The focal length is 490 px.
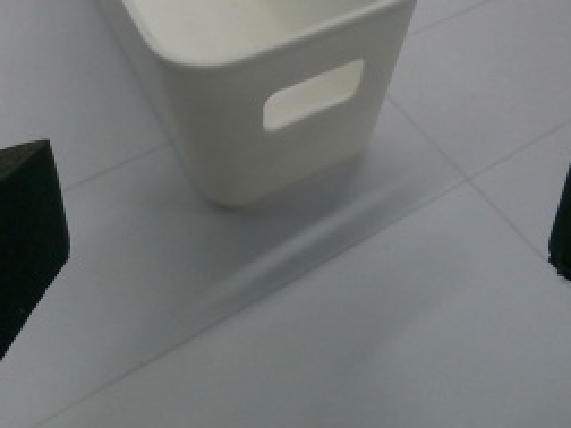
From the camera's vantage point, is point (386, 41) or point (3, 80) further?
point (3, 80)

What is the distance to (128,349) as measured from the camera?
19.1cm

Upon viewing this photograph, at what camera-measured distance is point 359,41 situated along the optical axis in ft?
0.52

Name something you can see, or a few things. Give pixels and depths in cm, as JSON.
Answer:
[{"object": "bin", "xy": [250, 53], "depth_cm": 13.9}]

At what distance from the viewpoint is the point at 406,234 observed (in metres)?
0.22

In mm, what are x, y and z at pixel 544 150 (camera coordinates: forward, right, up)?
(239, 126, 31)

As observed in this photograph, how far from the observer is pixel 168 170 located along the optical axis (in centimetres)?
23.4

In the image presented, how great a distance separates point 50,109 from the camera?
253 millimetres

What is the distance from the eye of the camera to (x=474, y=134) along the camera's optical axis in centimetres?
24.4

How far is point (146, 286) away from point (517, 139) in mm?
189

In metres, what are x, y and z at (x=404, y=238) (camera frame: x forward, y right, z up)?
(0.216, 0.052, -0.011)

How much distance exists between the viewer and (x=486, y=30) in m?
0.28

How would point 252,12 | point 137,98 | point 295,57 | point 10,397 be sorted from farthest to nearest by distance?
point 252,12
point 137,98
point 10,397
point 295,57

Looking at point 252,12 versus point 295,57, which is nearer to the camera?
point 295,57

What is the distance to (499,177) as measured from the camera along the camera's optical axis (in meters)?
0.23

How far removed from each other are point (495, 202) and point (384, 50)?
0.316 feet

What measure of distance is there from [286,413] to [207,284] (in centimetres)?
6.0

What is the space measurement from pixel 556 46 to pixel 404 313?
7.31 inches
